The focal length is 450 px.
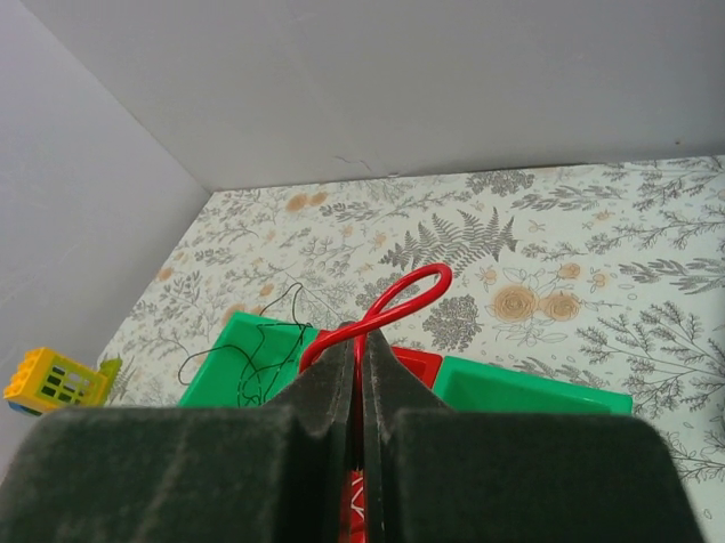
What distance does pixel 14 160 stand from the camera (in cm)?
62.0

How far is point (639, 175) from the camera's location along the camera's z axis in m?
0.436

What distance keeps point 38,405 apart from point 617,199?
0.692 metres

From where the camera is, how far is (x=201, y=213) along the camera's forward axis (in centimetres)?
81.3

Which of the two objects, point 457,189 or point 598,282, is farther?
point 457,189

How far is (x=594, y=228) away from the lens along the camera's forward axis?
0.424 metres

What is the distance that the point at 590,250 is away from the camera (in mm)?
411

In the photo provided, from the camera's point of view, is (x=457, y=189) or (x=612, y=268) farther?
(x=457, y=189)

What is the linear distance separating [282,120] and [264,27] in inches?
5.19

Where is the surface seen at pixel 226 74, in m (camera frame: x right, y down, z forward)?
(-0.172, -0.250, 0.569)

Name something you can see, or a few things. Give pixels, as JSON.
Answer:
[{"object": "thin dark cable", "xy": [255, 346]}, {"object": "red cable", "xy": [403, 297]}]

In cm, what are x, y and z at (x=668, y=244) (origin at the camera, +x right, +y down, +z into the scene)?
(26.3, -2.3, 38.1)

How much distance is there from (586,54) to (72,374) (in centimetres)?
68.7

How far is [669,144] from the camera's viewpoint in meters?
0.428

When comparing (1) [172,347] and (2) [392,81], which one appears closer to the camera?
(2) [392,81]

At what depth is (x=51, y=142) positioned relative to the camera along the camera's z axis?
2.136 ft

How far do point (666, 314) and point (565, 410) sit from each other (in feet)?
0.465

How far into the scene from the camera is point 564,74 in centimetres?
41.0
